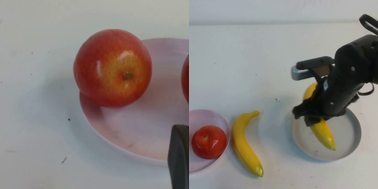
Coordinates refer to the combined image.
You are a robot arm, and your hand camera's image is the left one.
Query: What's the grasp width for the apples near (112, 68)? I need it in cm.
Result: Approximately 7 cm
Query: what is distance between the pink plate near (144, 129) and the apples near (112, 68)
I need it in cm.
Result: Approximately 8 cm
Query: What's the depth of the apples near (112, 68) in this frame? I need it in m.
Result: Approximately 0.22 m
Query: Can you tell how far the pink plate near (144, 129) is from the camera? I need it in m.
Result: Approximately 0.27 m
